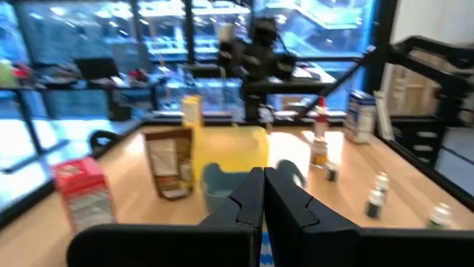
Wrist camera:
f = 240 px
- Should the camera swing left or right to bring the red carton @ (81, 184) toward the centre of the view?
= left
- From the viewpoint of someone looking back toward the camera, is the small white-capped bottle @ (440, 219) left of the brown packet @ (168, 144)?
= yes
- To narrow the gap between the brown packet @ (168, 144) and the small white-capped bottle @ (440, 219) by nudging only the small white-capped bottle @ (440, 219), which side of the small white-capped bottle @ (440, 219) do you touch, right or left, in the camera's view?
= right
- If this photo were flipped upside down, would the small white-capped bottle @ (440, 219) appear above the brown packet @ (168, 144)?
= yes
